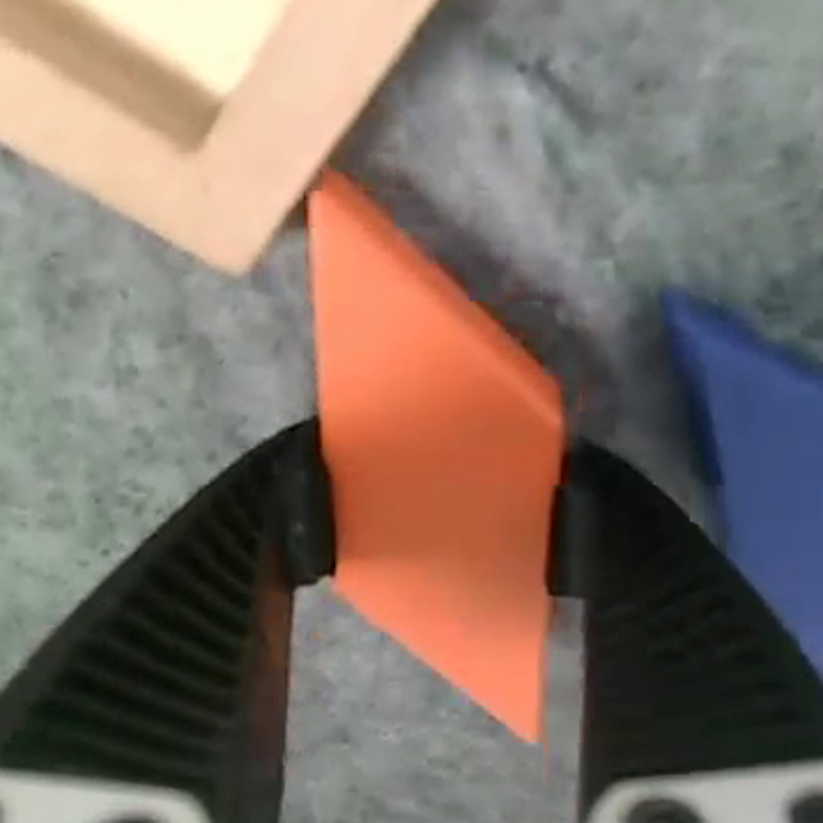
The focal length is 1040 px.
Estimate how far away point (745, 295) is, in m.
0.110
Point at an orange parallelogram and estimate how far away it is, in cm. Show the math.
Position in the image: (424, 394)
Edges: (324, 462), (563, 450)
Size in the image = sqrt((563 - 324)^2 + (462 - 450)^2) = 239 px
True size ≈ 2.6 cm
Distance = focal length * true size / size in the image = 1040 * 2.6 / 239 = 11.3 cm
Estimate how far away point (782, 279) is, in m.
0.109
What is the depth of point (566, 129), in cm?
10.2
